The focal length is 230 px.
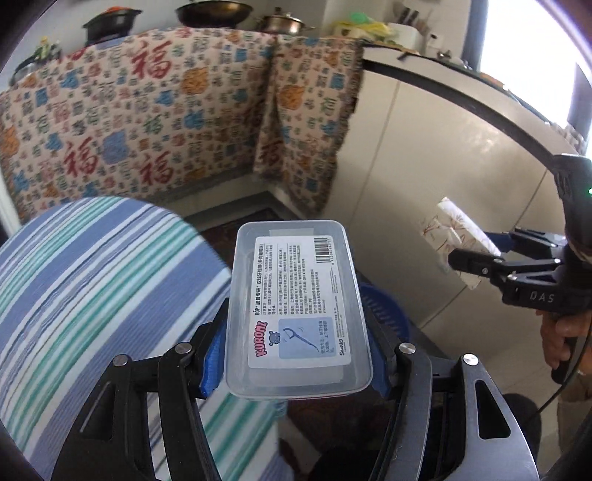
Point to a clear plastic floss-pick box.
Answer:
(296,307)

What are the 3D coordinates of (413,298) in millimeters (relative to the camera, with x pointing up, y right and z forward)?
(-149, 347, 585)

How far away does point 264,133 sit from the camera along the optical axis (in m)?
0.701

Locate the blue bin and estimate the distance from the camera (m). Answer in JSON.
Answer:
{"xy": [384, 315], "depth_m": 0.538}

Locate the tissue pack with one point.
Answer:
(455, 241)

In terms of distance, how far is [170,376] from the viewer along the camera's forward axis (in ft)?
0.187

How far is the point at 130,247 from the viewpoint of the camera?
254 millimetres

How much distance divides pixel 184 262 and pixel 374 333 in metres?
0.241

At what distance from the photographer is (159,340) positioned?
181 millimetres

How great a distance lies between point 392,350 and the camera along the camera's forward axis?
0.236ft

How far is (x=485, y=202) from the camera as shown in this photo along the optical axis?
0.353 m

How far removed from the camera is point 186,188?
710 millimetres

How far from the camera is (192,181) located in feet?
2.323

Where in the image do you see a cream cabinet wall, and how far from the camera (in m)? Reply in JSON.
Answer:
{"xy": [444, 166], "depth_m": 0.418}

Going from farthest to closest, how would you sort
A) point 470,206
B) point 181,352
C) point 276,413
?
point 470,206
point 276,413
point 181,352

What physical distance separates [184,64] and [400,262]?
0.823 metres

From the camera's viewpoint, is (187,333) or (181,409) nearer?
(181,409)

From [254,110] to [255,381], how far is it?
0.809 m

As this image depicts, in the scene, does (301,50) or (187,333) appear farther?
(301,50)

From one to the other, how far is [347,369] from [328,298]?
3.2 cm

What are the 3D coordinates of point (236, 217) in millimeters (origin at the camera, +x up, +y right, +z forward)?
(129, -254, 989)
